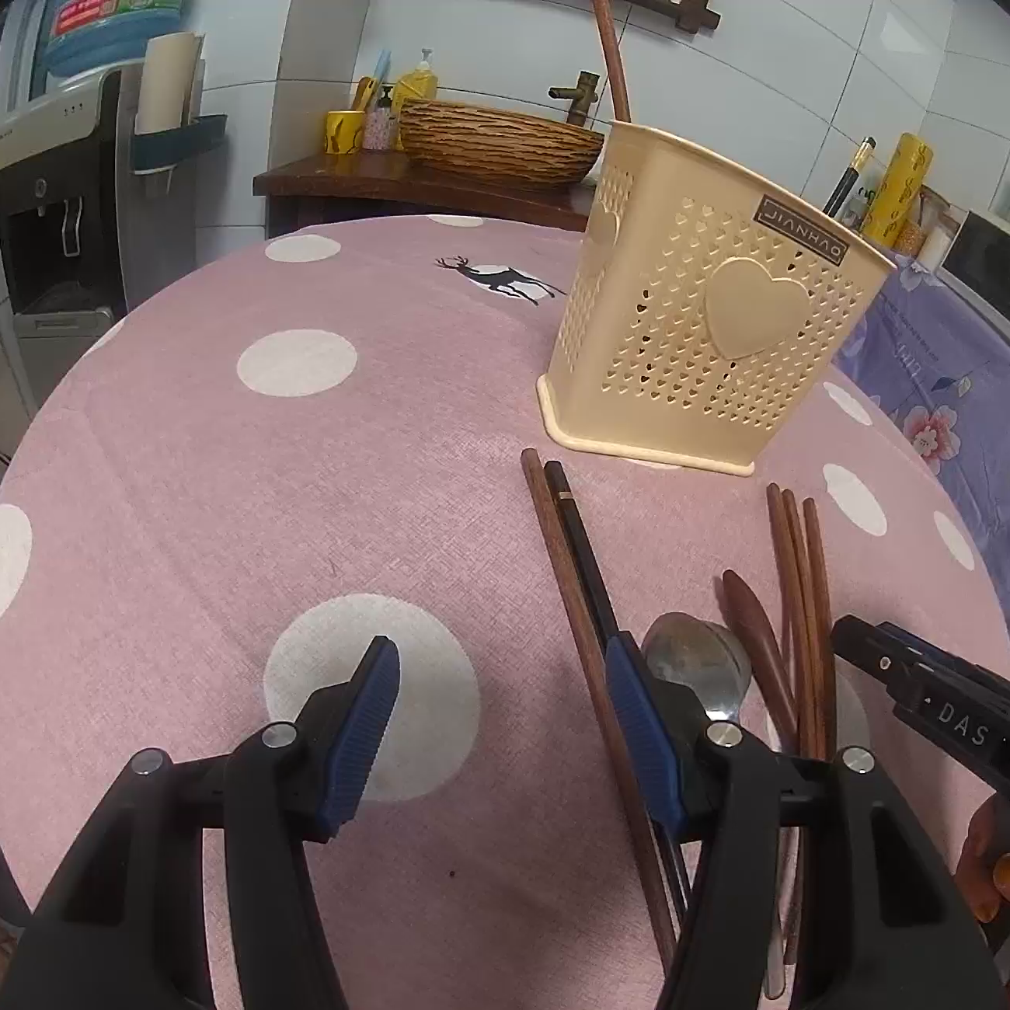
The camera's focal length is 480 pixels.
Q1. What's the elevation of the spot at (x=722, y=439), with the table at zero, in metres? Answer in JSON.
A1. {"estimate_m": 0.021}

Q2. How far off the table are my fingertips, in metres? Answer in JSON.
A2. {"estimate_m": 0.027}

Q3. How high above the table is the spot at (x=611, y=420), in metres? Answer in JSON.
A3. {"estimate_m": 0.020}

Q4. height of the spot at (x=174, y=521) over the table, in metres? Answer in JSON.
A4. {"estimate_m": 0.000}

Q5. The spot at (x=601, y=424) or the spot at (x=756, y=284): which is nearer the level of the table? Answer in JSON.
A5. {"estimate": "spot at (x=601, y=424)"}

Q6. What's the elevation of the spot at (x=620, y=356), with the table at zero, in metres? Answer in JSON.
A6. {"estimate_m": 0.055}

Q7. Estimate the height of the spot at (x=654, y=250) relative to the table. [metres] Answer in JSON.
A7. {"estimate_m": 0.108}

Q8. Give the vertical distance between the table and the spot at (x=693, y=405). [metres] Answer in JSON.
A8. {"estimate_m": 0.038}

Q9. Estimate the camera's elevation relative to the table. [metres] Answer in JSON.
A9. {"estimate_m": 0.146}

